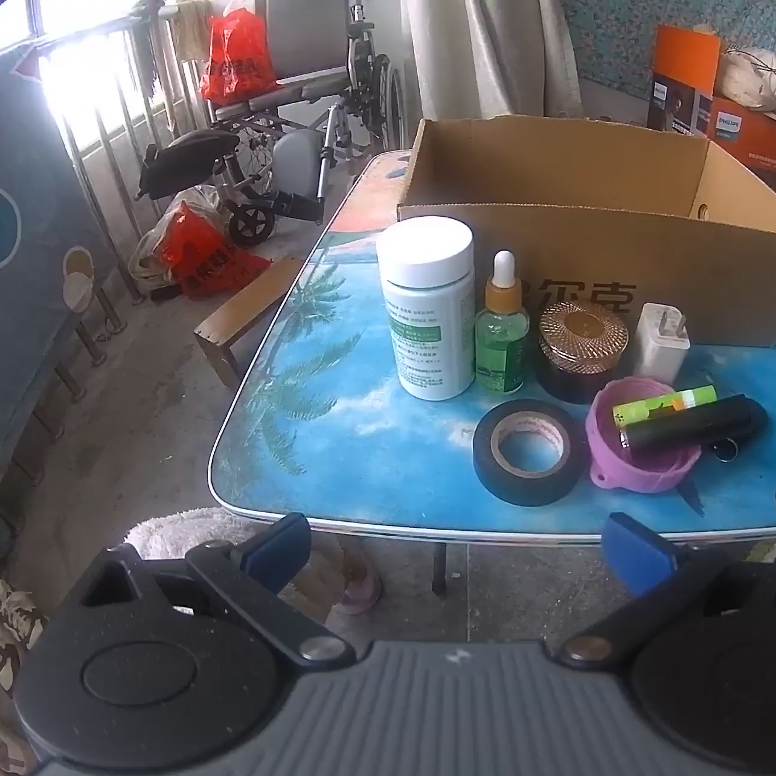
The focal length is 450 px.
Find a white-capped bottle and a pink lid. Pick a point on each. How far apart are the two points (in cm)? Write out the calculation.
White-capped bottle: pixel (427, 308), depth ≈ 23.4 cm
Pink lid: pixel (640, 465), depth ≈ 25.0 cm
Difference in the image plane ≈ 15.1 cm
Depth difference = 25.0 − 23.4 = 1.6 cm
Straight-line distance = √(difference in the image plane² + depth difference²) = √(15.1² + 1.6²) = 15.2 cm
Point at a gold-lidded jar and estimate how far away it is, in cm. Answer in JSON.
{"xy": [583, 350], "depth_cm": 25.9}
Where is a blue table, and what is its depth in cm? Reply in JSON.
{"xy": [355, 435], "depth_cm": 28.2}
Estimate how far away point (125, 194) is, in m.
1.095
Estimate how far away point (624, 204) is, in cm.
43.6
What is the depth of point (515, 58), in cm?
101.7
